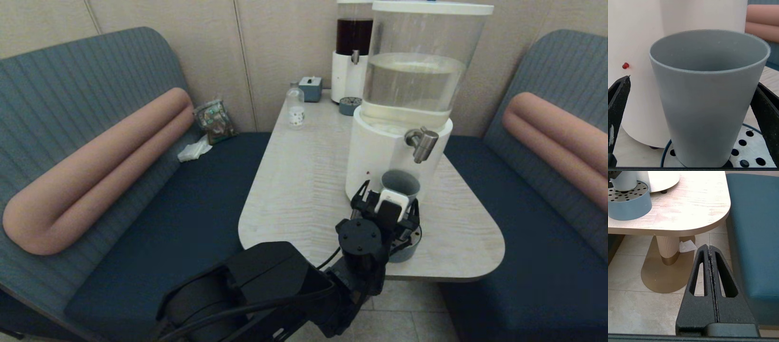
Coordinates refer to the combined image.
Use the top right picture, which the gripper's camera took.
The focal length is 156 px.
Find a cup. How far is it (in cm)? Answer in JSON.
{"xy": [709, 94], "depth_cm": 7.6}
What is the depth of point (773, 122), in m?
0.08
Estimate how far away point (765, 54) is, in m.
0.09
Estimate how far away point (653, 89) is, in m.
0.16
